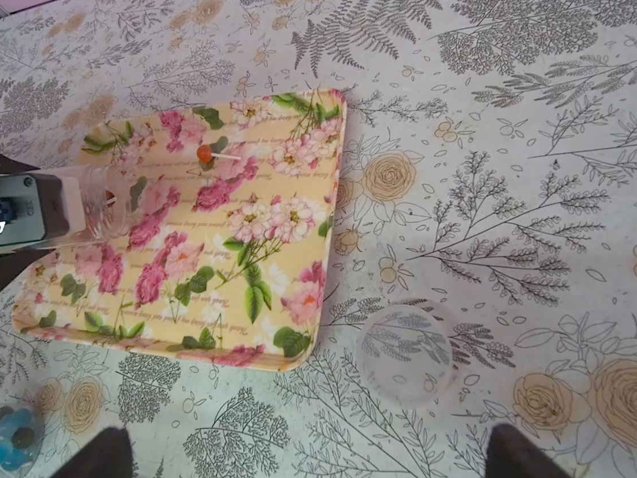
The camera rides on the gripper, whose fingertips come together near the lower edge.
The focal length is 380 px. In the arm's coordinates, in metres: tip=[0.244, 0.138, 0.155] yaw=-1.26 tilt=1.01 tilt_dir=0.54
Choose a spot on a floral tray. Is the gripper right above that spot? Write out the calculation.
Floral tray: at (207, 286)
Going straight down, the gripper lands at: (394, 457)
Offset right in the image ~ -0.133 m
Offset up in the image ~ 0.109 m
Image right, in the arm's axes = (cos(yaw), sin(yaw)) = (cos(-1.26), sin(-1.26)) = (0.306, -0.952)
Image up, in the arm's axes = (-sin(yaw), cos(yaw)) = (0.952, 0.306)
Move = offset right * image right + offset up * image up = -0.133 * (0.306, -0.952) + 0.109 * (0.952, 0.306) = (0.063, 0.160) m
New position = tip + move = (0.244, 0.138) + (0.063, 0.160) = (0.307, 0.298) m
Length of the move = sqrt(0.063**2 + 0.160**2) = 0.172 m
Lined up (within 0.02 m)? 0.172 >= 0.02, so no
